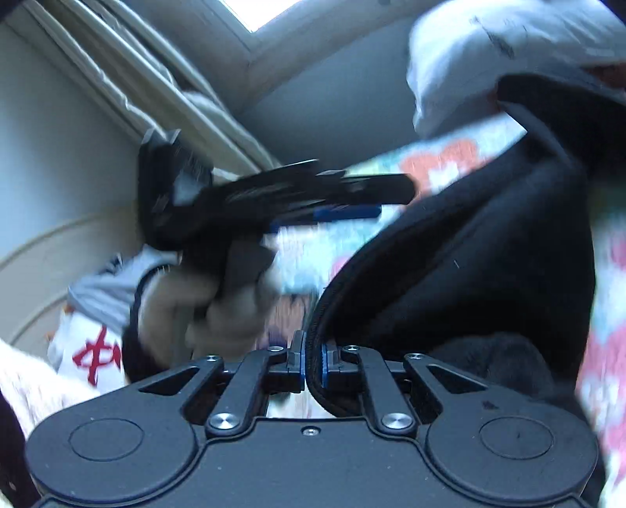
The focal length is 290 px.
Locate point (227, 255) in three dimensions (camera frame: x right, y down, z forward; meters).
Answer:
(-0.053, -0.012, 0.191)

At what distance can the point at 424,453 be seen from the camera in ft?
0.153

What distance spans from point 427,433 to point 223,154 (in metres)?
0.778

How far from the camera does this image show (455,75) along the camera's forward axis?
0.353m

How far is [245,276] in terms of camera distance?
0.653 feet

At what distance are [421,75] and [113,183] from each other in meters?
0.978

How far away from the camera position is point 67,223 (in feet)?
2.229

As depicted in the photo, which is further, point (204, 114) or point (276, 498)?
point (204, 114)

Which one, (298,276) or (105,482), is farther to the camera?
(298,276)

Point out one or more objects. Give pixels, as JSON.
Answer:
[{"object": "white printed pillow", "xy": [489, 51]}]

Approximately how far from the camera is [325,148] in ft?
2.903

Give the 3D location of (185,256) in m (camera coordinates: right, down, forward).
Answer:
(-0.085, -0.012, 0.193)

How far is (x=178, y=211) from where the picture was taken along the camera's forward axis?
0.172 m

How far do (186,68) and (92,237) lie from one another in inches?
23.33

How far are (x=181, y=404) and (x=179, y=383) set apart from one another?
0.018m

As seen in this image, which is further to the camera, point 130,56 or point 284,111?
point 284,111

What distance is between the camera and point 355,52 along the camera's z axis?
0.629m

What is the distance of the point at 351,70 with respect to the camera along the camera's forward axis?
0.672 meters
